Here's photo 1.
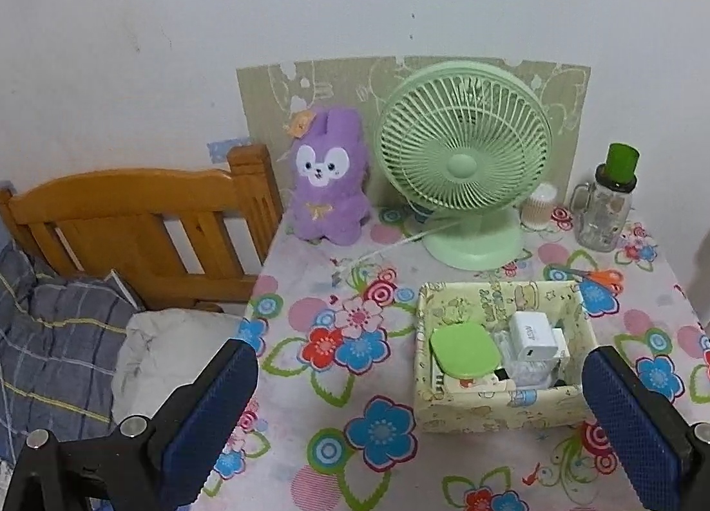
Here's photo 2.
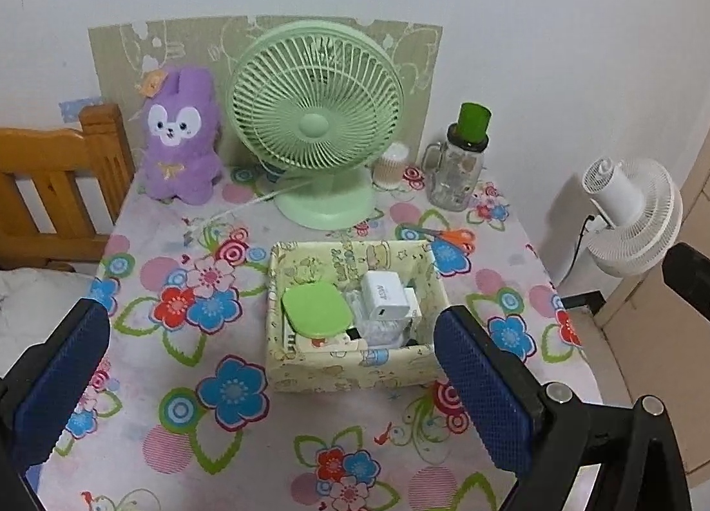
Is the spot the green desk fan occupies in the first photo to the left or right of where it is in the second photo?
right
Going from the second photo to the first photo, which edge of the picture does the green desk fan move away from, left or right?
left
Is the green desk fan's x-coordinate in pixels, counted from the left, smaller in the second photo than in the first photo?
yes
